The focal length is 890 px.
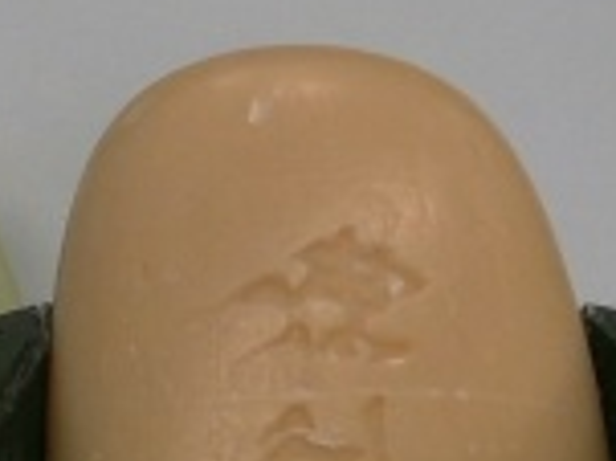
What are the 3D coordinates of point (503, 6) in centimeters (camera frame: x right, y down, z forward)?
(6.3, -7.3, 30.6)

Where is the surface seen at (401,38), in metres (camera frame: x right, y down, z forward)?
(0.029, -0.060, 0.290)

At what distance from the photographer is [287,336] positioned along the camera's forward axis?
78mm

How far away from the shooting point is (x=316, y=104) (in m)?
0.09

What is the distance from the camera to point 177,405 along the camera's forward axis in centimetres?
7.5

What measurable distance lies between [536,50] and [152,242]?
23.5cm

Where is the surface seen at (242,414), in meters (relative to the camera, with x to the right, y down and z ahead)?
(-0.006, 0.016, 0.075)

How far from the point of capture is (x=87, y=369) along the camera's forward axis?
8.0 cm

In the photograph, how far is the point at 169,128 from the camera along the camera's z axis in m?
0.09

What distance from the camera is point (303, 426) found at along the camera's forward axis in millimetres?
74

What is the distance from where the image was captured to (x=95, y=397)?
7.8 cm

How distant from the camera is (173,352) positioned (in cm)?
7.8

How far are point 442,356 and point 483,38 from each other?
231 mm

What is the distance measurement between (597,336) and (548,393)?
16mm

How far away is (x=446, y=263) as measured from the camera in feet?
0.27

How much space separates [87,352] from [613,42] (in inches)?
10.25

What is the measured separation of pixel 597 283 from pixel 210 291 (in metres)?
0.18

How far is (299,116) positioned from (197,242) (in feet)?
0.06
